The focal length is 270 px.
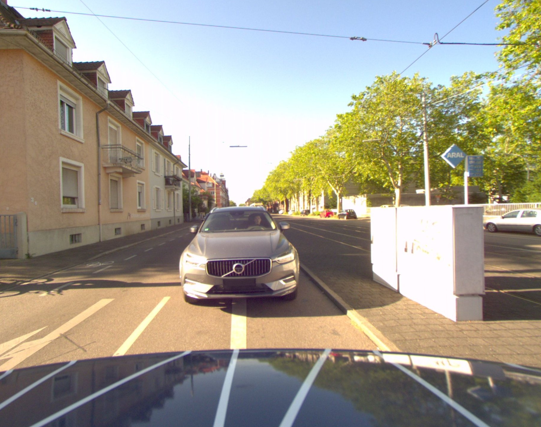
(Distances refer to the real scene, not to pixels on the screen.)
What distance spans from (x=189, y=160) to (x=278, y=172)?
4277 cm

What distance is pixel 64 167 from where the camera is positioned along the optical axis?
1053 centimetres

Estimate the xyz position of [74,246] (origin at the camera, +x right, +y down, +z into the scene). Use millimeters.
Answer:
(-8584, 1453, 10804)

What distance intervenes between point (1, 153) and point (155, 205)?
14.1 m

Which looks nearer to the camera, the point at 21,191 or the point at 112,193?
the point at 21,191

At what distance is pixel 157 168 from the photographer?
23.6 metres

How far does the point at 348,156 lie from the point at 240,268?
30261mm

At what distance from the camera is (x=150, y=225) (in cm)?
2084

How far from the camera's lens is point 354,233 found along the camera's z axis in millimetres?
16550

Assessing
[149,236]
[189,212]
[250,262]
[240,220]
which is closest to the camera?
[250,262]

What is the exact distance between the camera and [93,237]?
1237cm

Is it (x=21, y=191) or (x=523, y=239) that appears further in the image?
(x=523, y=239)

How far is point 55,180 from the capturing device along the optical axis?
9750 millimetres

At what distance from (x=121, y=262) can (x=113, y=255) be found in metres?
1.83

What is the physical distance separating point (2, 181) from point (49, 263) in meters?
3.22

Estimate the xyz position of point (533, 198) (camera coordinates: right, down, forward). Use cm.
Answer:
(2146, -122, 2547)

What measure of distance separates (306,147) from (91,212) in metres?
43.4

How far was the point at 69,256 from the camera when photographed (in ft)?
31.4

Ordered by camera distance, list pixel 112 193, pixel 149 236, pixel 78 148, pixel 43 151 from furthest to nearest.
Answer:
1. pixel 149 236
2. pixel 112 193
3. pixel 78 148
4. pixel 43 151

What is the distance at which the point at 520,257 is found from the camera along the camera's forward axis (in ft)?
28.5

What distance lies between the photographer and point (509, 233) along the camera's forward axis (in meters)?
18.0

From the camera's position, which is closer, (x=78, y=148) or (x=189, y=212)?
(x=78, y=148)

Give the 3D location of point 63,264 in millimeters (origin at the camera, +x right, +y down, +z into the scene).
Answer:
(-7036, 1731, 8381)
